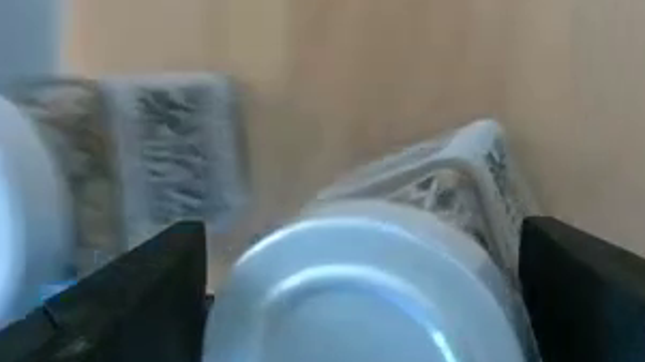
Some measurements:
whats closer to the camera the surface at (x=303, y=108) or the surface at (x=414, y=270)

The surface at (x=414, y=270)

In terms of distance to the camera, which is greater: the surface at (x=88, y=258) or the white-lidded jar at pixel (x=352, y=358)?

The surface at (x=88, y=258)

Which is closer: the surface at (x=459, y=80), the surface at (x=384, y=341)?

The surface at (x=384, y=341)

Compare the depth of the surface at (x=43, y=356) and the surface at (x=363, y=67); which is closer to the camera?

The surface at (x=43, y=356)

